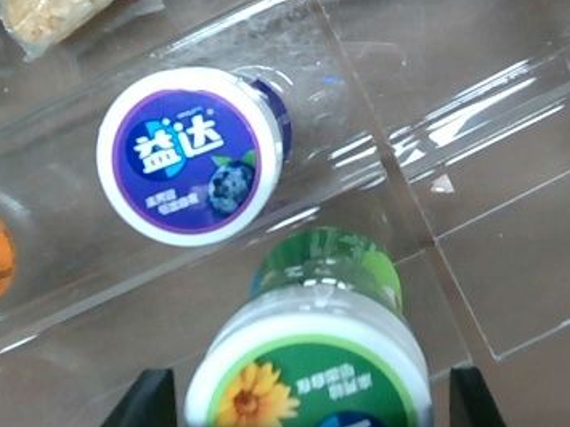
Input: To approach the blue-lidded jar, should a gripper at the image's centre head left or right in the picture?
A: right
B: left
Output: B
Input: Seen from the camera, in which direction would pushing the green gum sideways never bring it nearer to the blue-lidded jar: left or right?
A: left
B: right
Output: B
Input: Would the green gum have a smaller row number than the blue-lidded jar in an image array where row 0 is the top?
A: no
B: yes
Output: A
